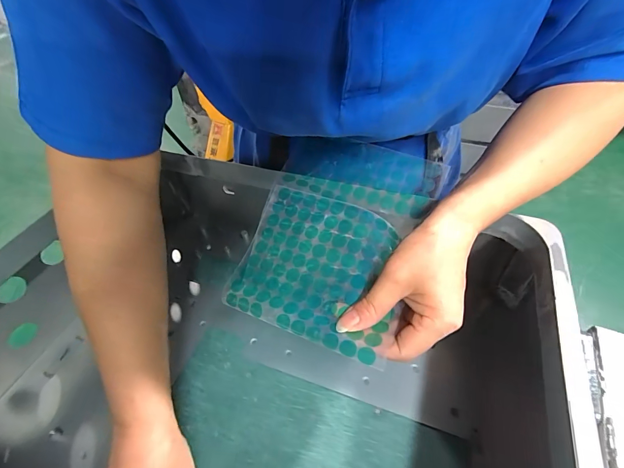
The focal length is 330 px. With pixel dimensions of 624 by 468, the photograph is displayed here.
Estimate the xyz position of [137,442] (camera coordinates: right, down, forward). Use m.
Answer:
(-0.112, 0.134, 0.213)

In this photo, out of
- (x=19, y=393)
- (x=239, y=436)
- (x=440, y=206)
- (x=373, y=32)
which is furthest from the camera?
(x=19, y=393)

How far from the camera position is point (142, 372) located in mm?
233

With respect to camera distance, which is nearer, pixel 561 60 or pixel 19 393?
pixel 561 60

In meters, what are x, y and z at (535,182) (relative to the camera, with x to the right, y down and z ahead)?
(0.160, -0.037, 0.238)

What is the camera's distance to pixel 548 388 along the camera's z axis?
0.193 metres

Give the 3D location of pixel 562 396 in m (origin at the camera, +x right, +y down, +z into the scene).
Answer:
(0.132, 0.086, 0.176)

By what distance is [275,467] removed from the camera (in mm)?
275

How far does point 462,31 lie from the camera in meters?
0.213

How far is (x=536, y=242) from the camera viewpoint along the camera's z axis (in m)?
0.255

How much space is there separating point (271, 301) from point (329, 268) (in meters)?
0.052

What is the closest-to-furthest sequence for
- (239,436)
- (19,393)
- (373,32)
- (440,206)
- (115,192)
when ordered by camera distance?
1. (373,32)
2. (440,206)
3. (115,192)
4. (239,436)
5. (19,393)

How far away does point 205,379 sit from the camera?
327mm

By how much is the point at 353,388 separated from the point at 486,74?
0.956ft

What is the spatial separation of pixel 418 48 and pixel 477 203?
110 millimetres

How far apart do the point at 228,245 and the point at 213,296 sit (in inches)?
3.09

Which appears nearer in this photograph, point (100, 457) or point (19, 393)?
point (100, 457)

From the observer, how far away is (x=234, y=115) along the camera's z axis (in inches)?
11.73

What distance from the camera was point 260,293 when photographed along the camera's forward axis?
0.263 metres

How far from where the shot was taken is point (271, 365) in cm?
33.5

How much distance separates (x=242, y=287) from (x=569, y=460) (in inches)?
8.69

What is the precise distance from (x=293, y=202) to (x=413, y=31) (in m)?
0.152
